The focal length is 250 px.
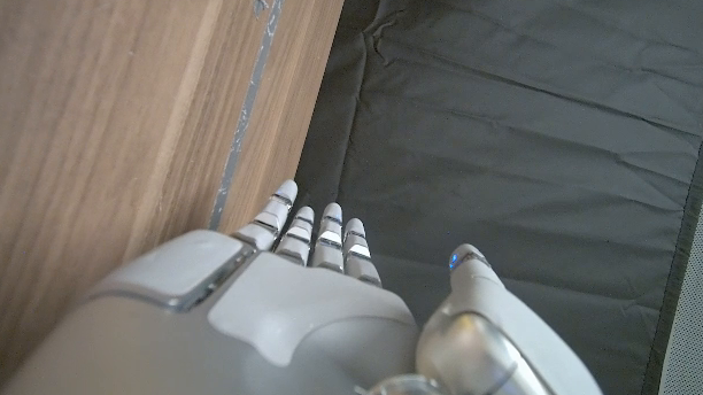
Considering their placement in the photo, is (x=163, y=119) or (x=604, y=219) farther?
(x=604, y=219)

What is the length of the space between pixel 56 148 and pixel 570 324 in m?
0.77

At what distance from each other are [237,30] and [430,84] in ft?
1.43

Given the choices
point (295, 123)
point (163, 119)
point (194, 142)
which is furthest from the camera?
point (295, 123)

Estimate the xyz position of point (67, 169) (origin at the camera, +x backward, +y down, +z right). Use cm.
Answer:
(-10.0, -1.0, -10.9)

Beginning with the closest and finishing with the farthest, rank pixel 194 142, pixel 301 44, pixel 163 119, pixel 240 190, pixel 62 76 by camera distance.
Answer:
pixel 62 76, pixel 163 119, pixel 194 142, pixel 240 190, pixel 301 44

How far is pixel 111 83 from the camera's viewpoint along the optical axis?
0.11 m

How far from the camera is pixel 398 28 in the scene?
1.760 feet

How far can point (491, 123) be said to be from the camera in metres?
0.53

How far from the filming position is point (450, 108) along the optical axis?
0.53 meters

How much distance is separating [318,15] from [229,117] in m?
0.24

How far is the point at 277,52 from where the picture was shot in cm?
25.8

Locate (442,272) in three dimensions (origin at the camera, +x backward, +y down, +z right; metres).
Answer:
(-0.515, 0.143, 0.187)

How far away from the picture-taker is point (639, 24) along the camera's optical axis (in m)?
0.55

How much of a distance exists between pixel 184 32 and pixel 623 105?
787 millimetres

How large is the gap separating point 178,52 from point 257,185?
0.539ft

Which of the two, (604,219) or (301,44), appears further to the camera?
(604,219)

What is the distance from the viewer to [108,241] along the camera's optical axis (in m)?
0.12

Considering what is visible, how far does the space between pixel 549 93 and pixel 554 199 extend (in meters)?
0.21

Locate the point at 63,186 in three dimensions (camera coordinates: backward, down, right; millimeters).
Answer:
(-101, -4, -111)

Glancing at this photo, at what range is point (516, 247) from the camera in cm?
52.5

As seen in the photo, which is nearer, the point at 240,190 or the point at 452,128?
the point at 240,190

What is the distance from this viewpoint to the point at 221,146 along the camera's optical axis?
0.20 m
